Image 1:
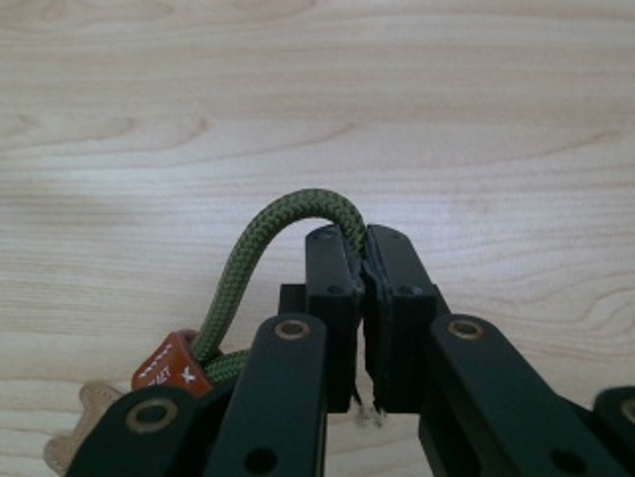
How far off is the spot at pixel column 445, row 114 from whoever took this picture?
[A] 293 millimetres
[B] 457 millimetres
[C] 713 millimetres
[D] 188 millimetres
D
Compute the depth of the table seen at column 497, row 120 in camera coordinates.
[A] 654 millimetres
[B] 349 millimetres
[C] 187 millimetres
C
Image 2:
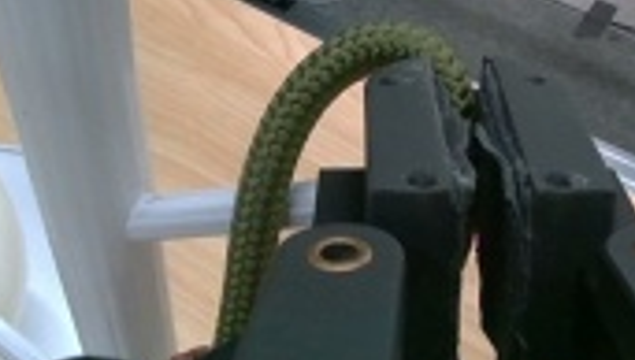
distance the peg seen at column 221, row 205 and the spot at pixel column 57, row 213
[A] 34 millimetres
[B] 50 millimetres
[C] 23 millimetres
A
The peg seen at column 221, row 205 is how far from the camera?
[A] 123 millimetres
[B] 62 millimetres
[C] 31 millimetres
A
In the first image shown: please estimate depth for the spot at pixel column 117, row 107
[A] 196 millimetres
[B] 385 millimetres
A
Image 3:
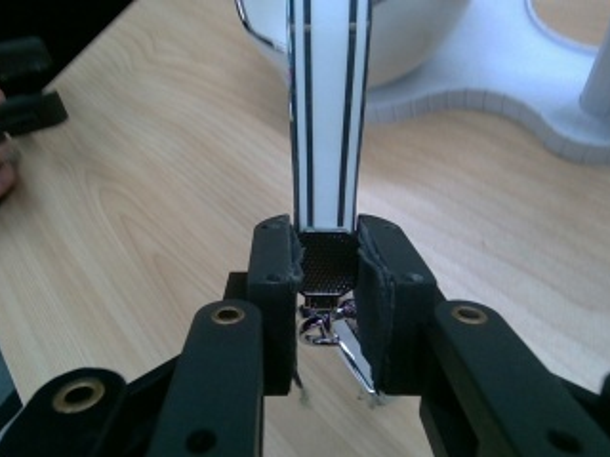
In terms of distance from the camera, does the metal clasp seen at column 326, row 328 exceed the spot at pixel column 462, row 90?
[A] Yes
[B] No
B
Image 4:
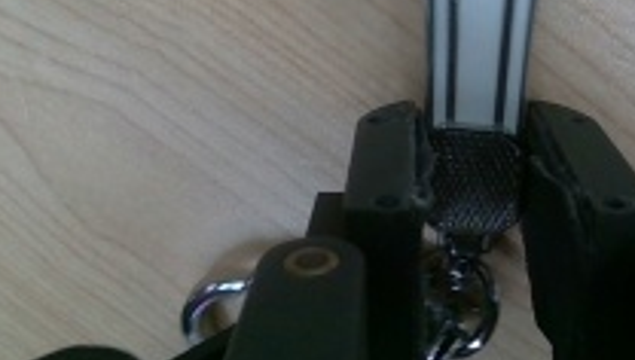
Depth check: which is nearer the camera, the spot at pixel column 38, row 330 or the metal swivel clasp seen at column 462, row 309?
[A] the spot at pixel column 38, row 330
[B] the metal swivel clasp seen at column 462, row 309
B
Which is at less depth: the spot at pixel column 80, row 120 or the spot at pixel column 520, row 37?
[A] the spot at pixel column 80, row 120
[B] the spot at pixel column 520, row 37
B
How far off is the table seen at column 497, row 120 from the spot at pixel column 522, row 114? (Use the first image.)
12 millimetres
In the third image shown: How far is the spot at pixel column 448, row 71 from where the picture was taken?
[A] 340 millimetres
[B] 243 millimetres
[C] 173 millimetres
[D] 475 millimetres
B
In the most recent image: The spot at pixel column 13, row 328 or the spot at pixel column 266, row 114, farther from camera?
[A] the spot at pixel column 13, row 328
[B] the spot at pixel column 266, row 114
A
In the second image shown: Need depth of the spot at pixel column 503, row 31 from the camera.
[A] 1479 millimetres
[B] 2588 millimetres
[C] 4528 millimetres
A
